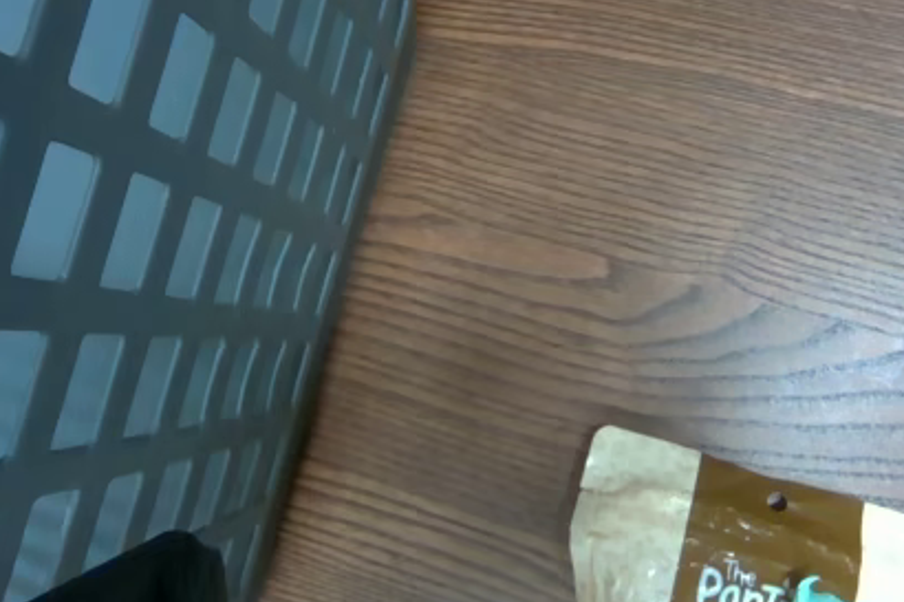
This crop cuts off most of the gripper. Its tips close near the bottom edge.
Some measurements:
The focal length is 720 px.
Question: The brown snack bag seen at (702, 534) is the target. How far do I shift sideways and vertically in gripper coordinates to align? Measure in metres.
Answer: 0.054 metres right, 0.118 metres down

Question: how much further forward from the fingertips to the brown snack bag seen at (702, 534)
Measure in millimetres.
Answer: approximately 137 millimetres

